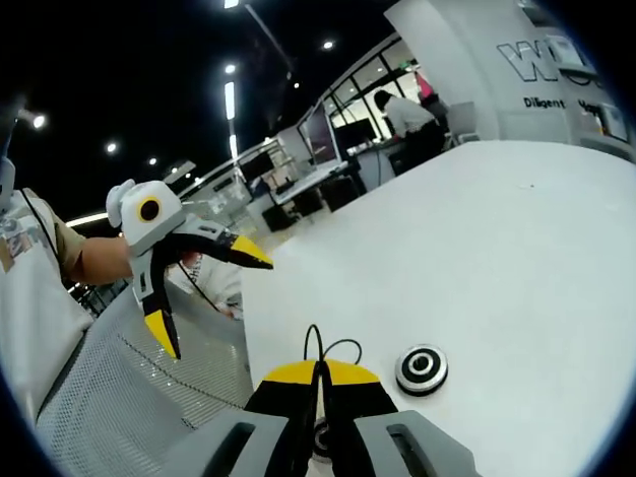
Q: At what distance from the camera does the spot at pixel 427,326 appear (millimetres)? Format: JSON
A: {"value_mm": 178}
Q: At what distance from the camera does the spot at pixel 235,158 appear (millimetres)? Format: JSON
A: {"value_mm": 4762}
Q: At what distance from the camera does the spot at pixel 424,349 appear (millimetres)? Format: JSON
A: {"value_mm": 140}
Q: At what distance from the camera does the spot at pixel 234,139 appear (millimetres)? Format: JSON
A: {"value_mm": 4077}
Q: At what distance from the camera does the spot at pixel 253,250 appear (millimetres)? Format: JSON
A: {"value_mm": 214}
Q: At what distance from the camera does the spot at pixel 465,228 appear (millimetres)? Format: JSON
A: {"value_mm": 277}
